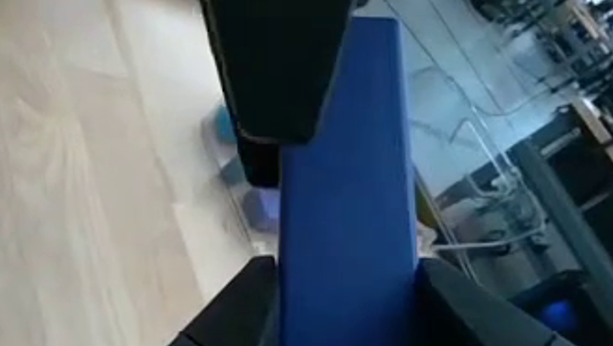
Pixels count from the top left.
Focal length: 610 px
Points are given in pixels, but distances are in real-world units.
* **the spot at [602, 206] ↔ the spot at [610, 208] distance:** 3 centimeters
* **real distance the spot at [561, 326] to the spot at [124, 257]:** 240 centimeters
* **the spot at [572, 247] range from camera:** 256 centimeters
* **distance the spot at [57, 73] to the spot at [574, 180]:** 266 centimeters
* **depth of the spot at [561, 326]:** 237 centimeters
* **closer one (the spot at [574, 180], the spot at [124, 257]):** The spot at [124, 257]
